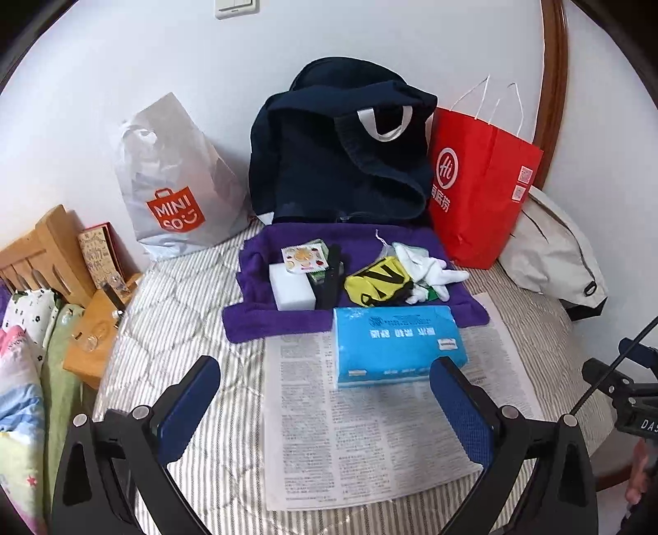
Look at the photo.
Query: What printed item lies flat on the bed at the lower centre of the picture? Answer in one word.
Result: Newspaper
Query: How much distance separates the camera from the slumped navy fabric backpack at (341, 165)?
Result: Roughly 47.4cm.
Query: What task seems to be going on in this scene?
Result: Small items laid out on a bed seem to be getting sorted or packed into bags.
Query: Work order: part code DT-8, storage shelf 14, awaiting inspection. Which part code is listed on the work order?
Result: The part code listed is DT-8.
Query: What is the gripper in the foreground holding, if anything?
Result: Nothing
